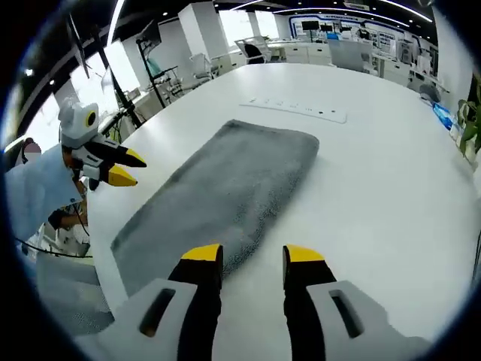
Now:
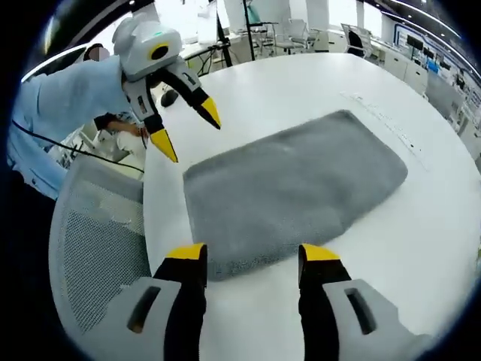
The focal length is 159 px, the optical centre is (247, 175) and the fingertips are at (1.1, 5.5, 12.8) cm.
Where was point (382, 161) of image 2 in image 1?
[285, 145]
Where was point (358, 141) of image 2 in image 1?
[254, 140]
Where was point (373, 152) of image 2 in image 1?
[274, 141]
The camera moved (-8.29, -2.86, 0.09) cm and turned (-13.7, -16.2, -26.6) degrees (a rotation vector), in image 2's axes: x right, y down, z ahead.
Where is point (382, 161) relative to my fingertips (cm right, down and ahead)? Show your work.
Same point in image 1: (285, 145)
Lens distortion: too large to triangulate
Estimated depth ≈ 19.5 cm
Right of the camera ≈ 22.7 cm
Down from the camera ≈ -2.3 cm
From the fingertips = (right, down, depth) - fingertips = (22.7, -2.3, 19.5) - (1.1, 5.5, 12.8) = (21.6, -7.8, 6.7) cm
Between the fingers? no
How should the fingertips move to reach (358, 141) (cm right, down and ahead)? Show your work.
Same point in image 1: (254, 140)
Lens distortion: too large to triangulate
Estimated depth ≈ 23.1 cm
Right of the camera ≈ 20.0 cm
Down from the camera ≈ -6.1 cm
From the fingertips = (right, down, depth) - fingertips = (20.0, -6.1, 23.1) - (1.1, 5.5, 12.8) = (18.9, -11.6, 10.3) cm
Between the fingers? no
